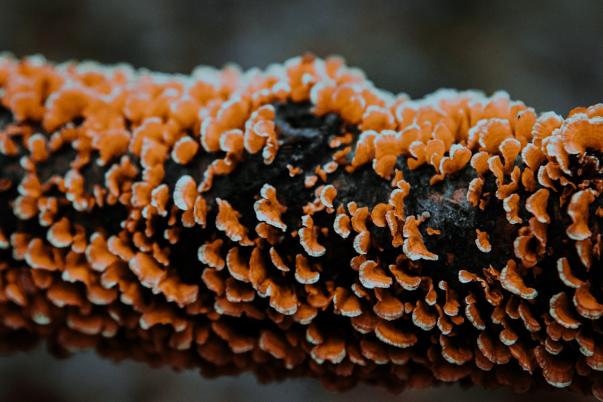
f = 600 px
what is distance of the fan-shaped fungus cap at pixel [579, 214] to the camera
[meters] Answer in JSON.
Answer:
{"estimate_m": 0.181}
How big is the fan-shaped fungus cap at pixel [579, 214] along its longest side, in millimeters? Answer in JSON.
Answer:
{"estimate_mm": 15}
